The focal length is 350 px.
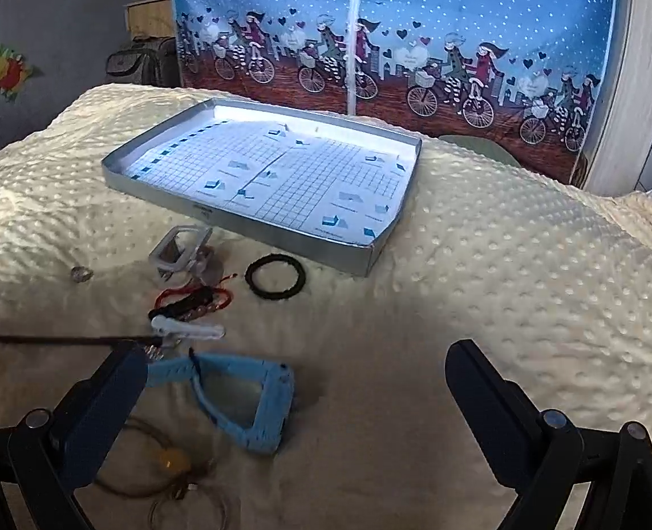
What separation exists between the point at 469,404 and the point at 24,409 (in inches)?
9.67

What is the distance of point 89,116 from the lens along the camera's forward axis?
1.851 feet

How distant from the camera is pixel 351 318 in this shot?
274mm

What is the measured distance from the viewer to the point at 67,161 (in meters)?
0.375

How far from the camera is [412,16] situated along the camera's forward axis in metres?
0.775

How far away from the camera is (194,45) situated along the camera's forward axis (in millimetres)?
1102

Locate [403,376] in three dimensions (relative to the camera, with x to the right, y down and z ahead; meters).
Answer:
(0.054, 0.078, 0.232)

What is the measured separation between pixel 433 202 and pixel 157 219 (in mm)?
304

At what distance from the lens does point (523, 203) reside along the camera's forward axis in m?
0.363

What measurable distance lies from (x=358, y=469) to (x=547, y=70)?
105.6 centimetres

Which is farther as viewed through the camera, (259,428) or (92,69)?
(92,69)

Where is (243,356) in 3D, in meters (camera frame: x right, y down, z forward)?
(-0.057, 0.064, 0.234)

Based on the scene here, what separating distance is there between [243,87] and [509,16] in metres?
0.946

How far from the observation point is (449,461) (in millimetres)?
179

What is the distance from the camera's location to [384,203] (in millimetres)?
386

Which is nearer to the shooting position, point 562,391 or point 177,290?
point 562,391

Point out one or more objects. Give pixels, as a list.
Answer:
- red cord (195, 300)
- black band (276, 276)
- clear clip (181, 252)
- blue watch (258, 400)
